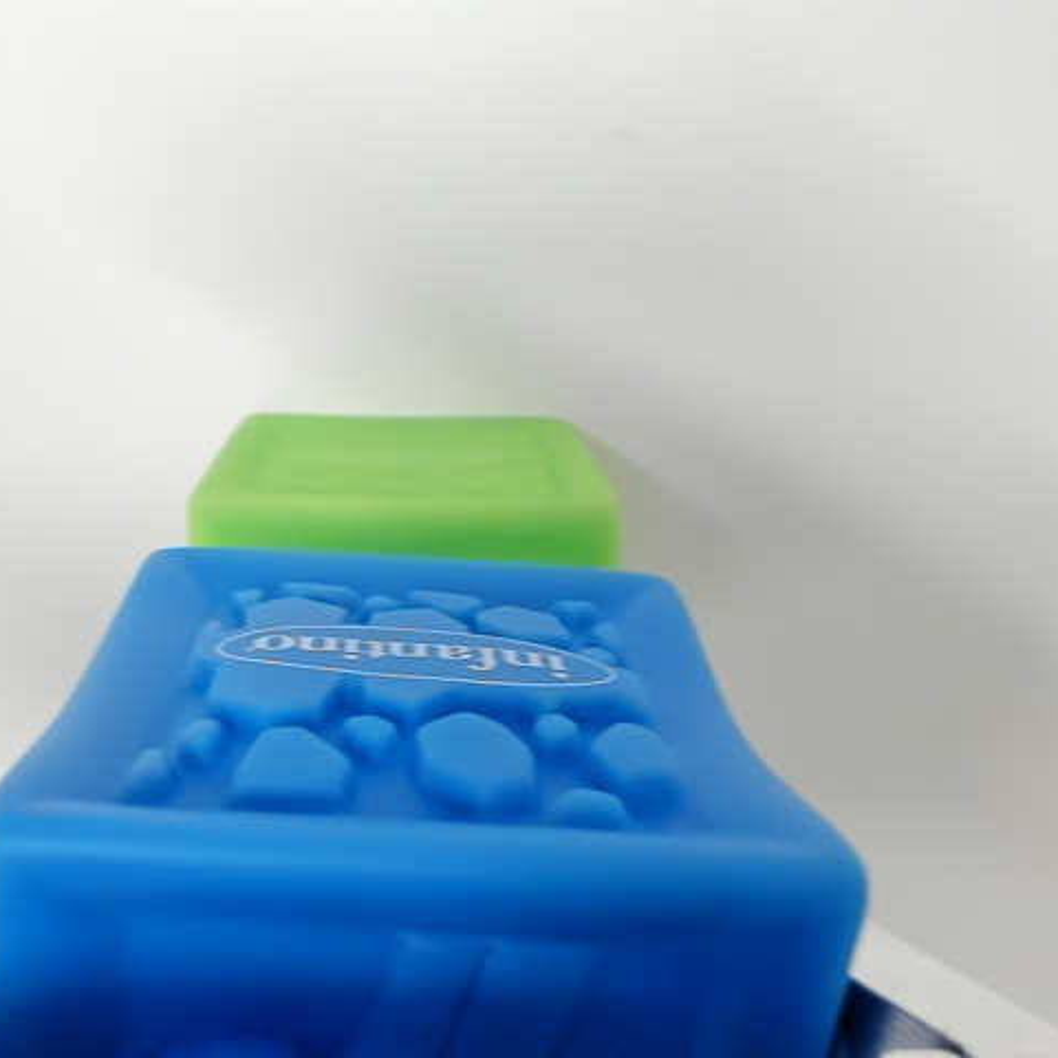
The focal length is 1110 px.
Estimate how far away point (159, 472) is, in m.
0.184
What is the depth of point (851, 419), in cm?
18.2
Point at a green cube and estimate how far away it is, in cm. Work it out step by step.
Location: (512, 490)
Opposite edges: (207, 473), (612, 494)
Apparent size = sqrt((612 - 207)^2 + (494 - 473)^2) = 406 px
Physical size: about 5.1 cm
Distance from the camera = focal length * physical size / apparent size = 1110 * 5.1 / 406 = 13.9 cm
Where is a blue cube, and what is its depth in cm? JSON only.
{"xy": [355, 805], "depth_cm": 7.5}
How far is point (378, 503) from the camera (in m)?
0.133
